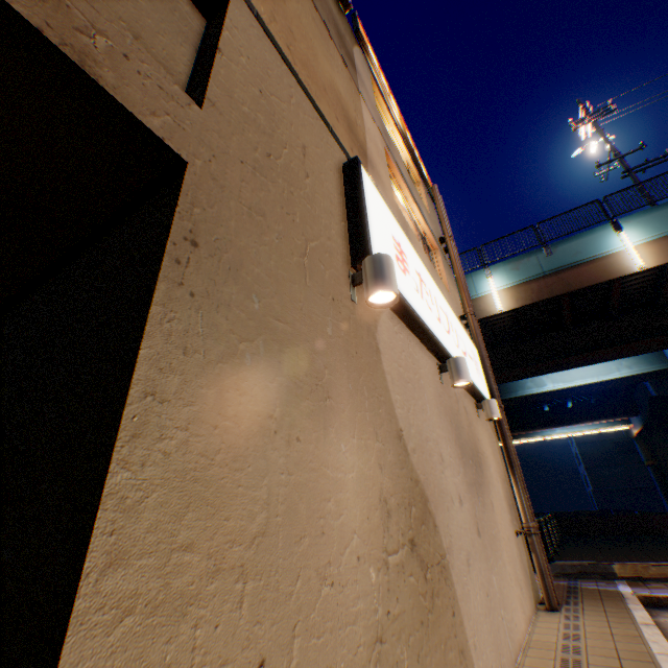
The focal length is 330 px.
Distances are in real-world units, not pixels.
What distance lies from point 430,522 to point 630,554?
12620mm

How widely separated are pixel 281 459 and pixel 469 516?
365 centimetres

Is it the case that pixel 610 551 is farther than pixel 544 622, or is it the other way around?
pixel 610 551

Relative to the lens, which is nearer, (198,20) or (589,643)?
(198,20)

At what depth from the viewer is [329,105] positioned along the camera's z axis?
4273 mm

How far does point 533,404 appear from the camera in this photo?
29250 mm

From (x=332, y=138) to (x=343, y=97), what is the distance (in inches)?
68.5

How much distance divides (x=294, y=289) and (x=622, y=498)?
5944 cm

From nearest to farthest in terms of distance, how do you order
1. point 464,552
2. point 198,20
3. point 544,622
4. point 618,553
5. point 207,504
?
point 207,504
point 198,20
point 464,552
point 544,622
point 618,553

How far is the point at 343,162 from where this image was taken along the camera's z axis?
409 centimetres

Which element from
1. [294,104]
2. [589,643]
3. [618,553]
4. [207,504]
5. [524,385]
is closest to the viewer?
[207,504]

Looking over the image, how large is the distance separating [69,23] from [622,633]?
8419 mm

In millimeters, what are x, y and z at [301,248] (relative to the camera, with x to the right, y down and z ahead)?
(-243, -629, 2469)

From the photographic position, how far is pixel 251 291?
1.82 meters

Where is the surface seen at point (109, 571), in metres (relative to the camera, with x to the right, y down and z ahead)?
(-0.63, 0.66, 0.93)

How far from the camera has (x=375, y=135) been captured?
21.2 ft

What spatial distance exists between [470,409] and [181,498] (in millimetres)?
6288

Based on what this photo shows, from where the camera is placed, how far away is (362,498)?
2178 mm

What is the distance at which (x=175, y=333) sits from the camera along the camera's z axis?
134 cm

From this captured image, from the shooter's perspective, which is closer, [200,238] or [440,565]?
[200,238]

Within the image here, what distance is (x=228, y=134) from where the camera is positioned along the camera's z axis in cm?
209

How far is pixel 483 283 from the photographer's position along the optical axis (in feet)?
51.9

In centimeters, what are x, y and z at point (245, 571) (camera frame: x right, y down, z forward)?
(-34, 92, 129)
